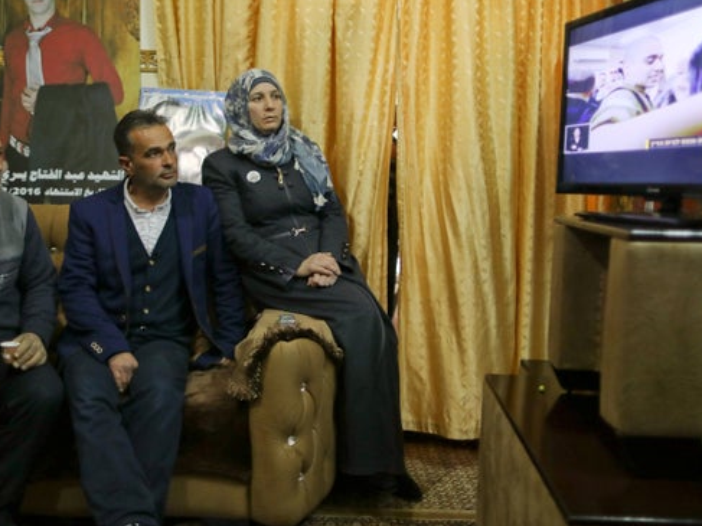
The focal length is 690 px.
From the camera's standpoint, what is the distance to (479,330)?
2822 millimetres

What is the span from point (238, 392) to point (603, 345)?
3.23ft

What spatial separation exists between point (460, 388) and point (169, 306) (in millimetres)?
1272

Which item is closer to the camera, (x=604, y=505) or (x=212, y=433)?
(x=604, y=505)

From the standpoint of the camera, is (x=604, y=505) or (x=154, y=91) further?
(x=154, y=91)

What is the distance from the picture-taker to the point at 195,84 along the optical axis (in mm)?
2818

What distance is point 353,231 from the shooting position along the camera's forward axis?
2786 millimetres

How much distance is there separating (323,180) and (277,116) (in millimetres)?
287

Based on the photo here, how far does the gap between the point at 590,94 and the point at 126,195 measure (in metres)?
1.45

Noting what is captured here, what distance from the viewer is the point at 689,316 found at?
4.10ft

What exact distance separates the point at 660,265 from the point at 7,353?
5.38ft

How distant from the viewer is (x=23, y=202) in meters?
2.15

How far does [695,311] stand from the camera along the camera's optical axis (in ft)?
4.10

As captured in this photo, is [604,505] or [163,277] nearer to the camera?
[604,505]

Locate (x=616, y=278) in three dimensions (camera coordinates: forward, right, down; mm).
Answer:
(1288, 491, 29)

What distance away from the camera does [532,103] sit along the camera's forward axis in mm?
2765

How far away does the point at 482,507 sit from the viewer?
6.06ft

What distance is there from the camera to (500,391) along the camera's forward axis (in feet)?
5.91

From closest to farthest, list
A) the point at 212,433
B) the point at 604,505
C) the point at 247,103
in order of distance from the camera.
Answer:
the point at 604,505, the point at 212,433, the point at 247,103

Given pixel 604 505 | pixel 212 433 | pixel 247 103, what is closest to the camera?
pixel 604 505

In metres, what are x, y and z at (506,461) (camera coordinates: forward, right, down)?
(1.60, 0.36, 0.46)

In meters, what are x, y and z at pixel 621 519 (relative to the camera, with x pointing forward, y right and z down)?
(1.12, 0.43, 0.41)

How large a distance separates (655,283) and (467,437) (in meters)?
1.71
